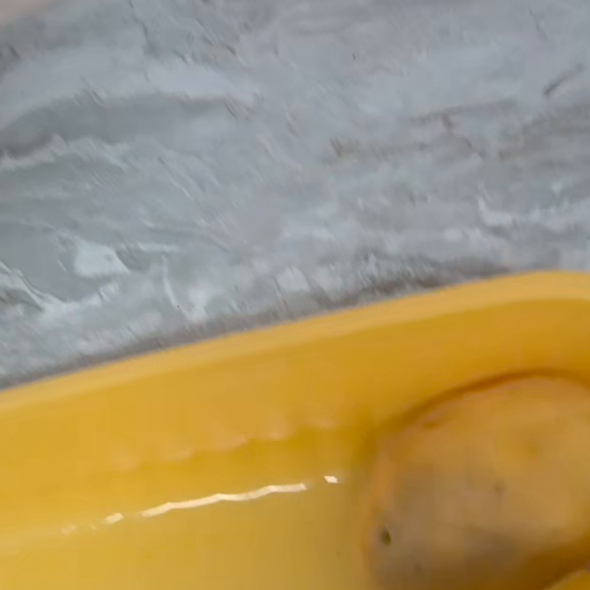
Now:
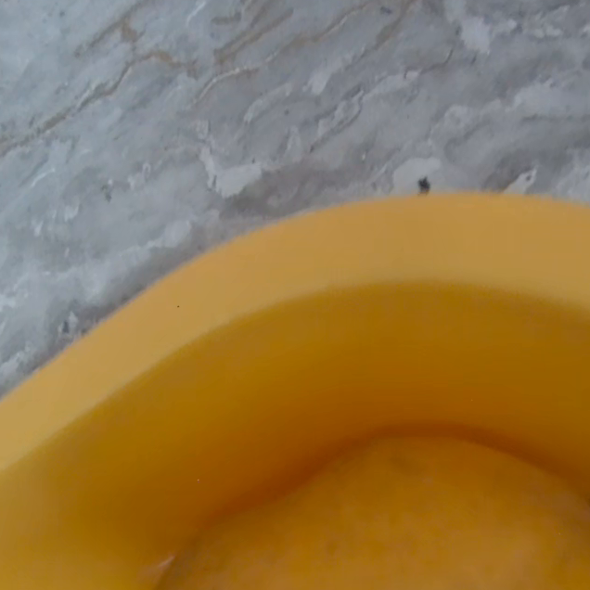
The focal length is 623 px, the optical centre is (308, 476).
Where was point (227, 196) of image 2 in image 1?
[488, 224]
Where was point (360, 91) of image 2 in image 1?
[577, 198]
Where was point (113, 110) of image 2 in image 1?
[427, 158]
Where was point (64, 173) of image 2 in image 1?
[386, 180]
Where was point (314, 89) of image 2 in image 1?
[553, 189]
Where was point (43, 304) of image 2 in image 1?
[353, 244]
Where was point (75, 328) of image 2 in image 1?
[375, 263]
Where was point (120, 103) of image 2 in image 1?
[432, 156]
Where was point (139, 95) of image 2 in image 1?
[446, 156]
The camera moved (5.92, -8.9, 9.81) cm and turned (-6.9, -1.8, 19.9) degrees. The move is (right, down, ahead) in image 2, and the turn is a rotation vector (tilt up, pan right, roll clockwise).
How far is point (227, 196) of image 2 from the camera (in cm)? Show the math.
Same point in image 1: (488, 224)
Lens distortion: small, but non-square pixels can throw off triangulation
Estimated depth ≈ 14.9 cm
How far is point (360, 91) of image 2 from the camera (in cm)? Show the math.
Same point in image 1: (577, 198)
Lens distortion: small, but non-square pixels can throw off triangulation
Estimated depth ≈ 14.0 cm
